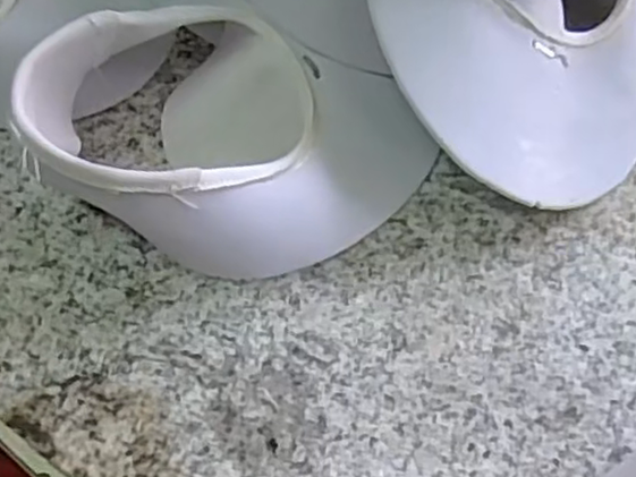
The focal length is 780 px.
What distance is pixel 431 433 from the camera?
258 mm

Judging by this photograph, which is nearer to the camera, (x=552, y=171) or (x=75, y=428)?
(x=75, y=428)

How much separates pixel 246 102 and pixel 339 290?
8.0 centimetres

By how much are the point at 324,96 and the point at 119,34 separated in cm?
7.8

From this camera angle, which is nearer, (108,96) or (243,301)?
(243,301)

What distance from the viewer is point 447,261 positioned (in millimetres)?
286

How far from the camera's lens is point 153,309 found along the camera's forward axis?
0.273 meters

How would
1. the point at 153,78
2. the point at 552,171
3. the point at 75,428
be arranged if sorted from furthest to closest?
the point at 153,78, the point at 552,171, the point at 75,428

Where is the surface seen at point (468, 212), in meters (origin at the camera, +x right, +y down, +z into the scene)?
(0.056, -0.010, 0.295)

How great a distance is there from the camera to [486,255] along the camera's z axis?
0.944 feet

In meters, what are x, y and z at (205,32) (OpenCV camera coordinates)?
(-0.048, -0.088, 0.328)

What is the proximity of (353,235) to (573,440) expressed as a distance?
9.8 centimetres

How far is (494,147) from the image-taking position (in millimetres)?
273

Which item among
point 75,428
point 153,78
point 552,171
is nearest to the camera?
point 75,428

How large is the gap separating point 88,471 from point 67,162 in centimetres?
9.9

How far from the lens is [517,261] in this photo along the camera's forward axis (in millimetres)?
287

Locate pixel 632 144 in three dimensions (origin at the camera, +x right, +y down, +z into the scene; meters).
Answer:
(0.118, -0.036, 0.305)

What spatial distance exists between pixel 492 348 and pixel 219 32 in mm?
169

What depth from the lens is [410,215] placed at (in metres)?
0.293

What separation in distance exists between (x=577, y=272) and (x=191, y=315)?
0.138m

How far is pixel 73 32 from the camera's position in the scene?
0.258 metres

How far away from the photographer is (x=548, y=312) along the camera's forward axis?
10.96 inches

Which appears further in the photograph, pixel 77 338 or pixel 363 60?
pixel 363 60
